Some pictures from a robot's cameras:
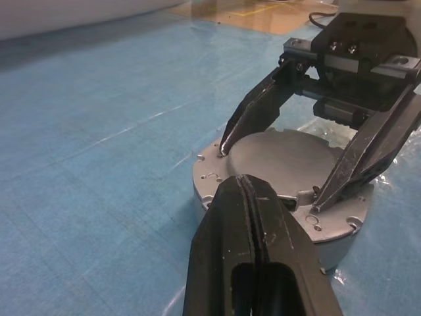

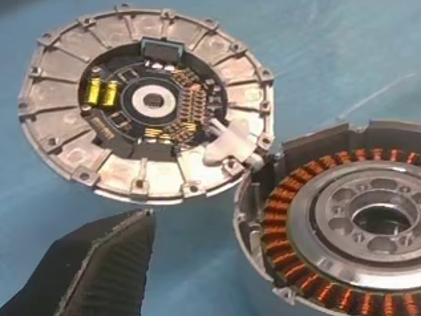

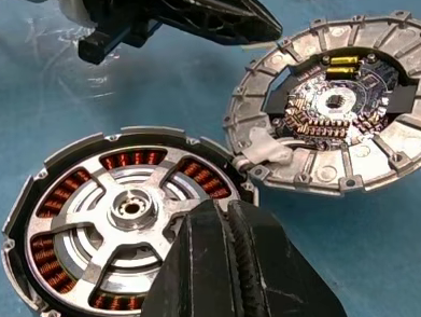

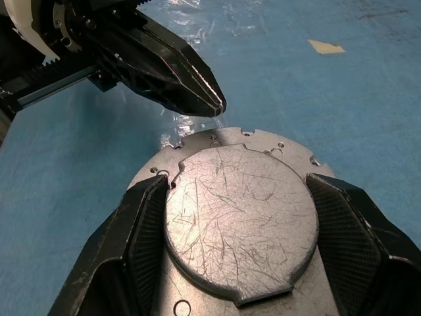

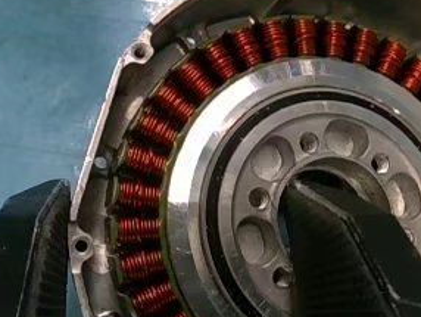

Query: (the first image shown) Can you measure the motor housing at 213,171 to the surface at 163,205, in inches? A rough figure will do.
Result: 2 inches
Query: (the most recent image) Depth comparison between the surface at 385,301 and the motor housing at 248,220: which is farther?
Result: The motor housing at 248,220
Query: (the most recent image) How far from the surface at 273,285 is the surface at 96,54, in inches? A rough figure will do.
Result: 3 inches
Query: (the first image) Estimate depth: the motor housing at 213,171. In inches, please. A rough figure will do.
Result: 5 inches
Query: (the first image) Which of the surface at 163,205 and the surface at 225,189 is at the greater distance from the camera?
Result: The surface at 163,205
